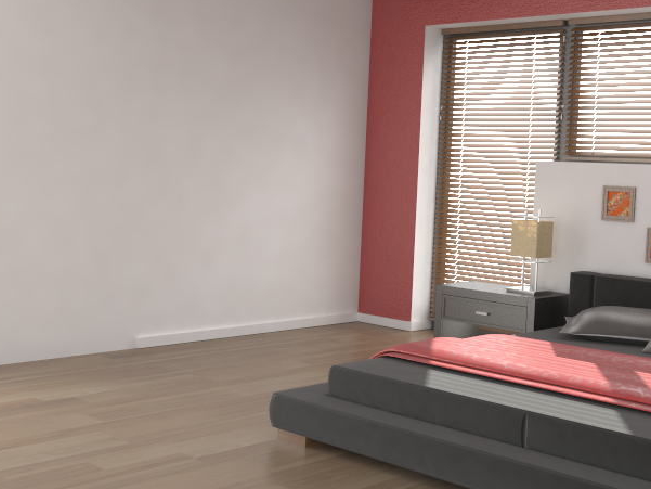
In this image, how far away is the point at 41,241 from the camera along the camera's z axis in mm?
5169

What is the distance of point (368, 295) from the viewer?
6932mm

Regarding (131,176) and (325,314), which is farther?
(325,314)

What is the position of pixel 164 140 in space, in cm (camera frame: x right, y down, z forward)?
(-95, -61, 567)

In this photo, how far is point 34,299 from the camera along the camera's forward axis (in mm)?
5170

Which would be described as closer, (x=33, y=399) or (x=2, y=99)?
(x=33, y=399)

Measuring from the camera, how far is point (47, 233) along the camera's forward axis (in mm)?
5187

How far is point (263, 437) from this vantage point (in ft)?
12.8

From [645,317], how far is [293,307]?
102 inches

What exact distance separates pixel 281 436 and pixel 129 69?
8.31 feet

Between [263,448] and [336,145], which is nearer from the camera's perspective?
[263,448]

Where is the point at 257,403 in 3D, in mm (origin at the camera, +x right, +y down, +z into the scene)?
(-311, 730, 4453)

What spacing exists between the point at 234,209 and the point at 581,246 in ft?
7.05

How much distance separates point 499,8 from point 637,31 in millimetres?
912

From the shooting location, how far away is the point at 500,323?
18.0 feet

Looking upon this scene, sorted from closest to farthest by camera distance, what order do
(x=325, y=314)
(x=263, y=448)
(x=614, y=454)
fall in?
1. (x=614, y=454)
2. (x=263, y=448)
3. (x=325, y=314)

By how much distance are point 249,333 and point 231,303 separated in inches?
10.0

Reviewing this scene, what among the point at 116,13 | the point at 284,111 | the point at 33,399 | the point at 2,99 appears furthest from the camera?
the point at 284,111

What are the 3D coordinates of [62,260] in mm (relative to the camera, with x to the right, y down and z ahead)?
(-1421, 86, 5268)

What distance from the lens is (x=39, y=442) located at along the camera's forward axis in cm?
373

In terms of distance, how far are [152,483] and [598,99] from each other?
151 inches

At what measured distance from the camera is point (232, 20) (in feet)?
19.5

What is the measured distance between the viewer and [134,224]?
5577 millimetres
